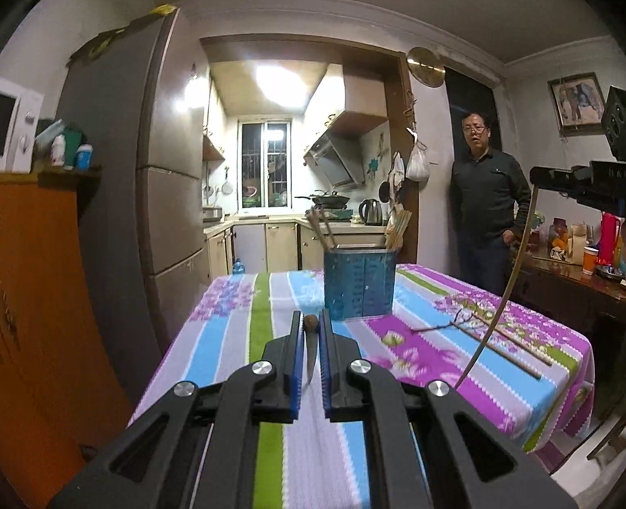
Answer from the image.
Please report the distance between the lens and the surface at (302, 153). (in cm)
approximately 346.4 cm
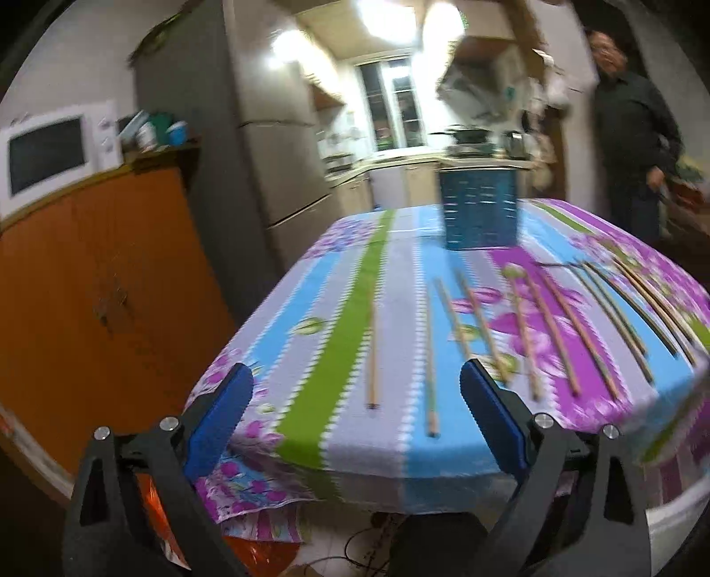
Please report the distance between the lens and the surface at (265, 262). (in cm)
approximately 90.1 cm
